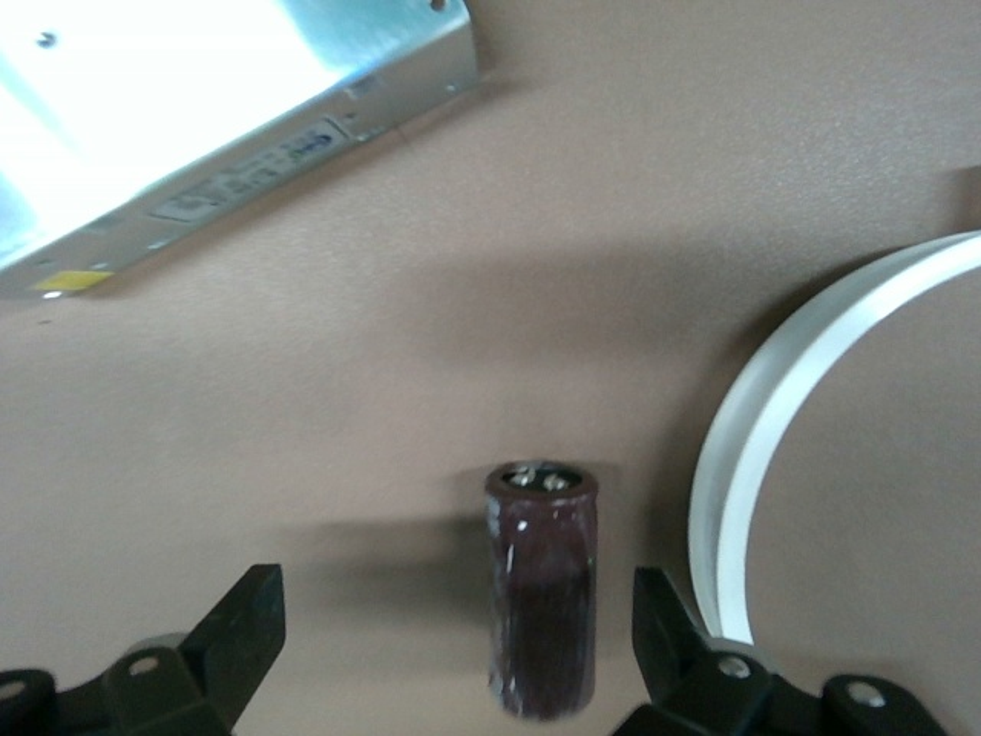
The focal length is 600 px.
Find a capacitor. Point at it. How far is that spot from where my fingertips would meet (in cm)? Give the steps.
Where the fingertips would meet: at (458, 599), depth ≈ 16.4 cm
Capacitor: at (541, 591), depth ≈ 14.9 cm
Forward = object depth − fingertip depth = 14.9 − 16.4 = -1.5 cm
Right of the fingertips ≈ 2.2 cm
Down from the fingertips ≈ -0.8 cm
Straight-line distance = √(forward² + right² + down²) = √((-1.5)² + 2.2² + (-0.8)²) = 2.8 cm
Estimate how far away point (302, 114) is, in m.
0.12
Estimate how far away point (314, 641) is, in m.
0.18
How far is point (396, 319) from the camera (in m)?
0.16
